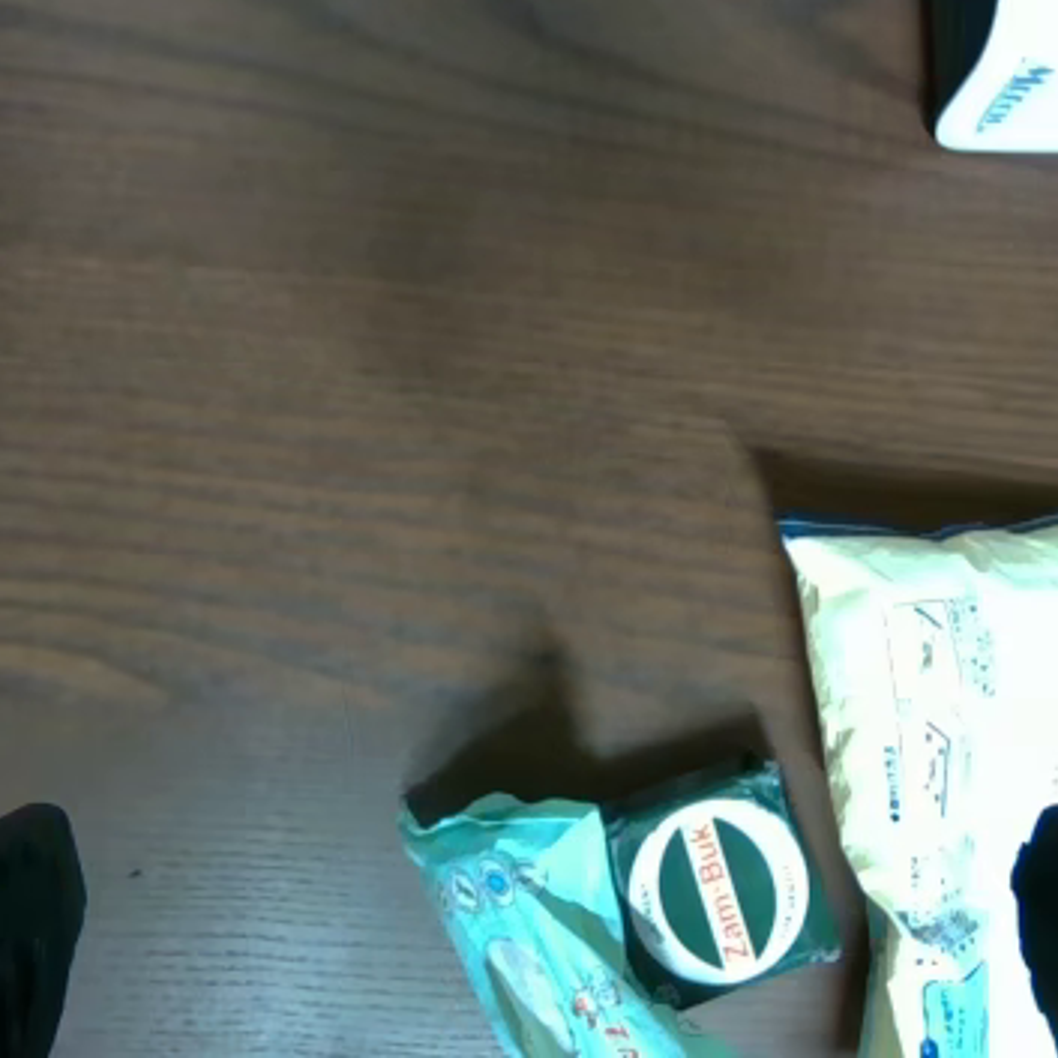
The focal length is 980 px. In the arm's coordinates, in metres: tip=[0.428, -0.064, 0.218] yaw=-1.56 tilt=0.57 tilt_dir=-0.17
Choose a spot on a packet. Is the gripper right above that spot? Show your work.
Packet: at (990, 648)
Spot straight below the gripper: (457, 697)
Offset right in the image ≈ 0.148 m
Offset up in the image ≈ 0.017 m
Image right, in the arm's axes = (cos(yaw), sin(yaw)) = (cos(-1.56), sin(-1.56)) = (0.011, -1.000)
Image up, in the arm's axes = (-sin(yaw), cos(yaw)) = (1.000, 0.011)
Move = offset right × image right + offset up × image up = 0.148 × (0.011, -1.000) + 0.017 × (1.000, 0.011) = (0.019, -0.148) m
Target = tip + move = (0.428, -0.064) + (0.019, -0.148) = (0.447, -0.212) m
Length of the move = √(0.019² + (-0.148)²) = 0.149 m
Lined up (within 0.02 m)? 0.149 ≥ 0.02, so no
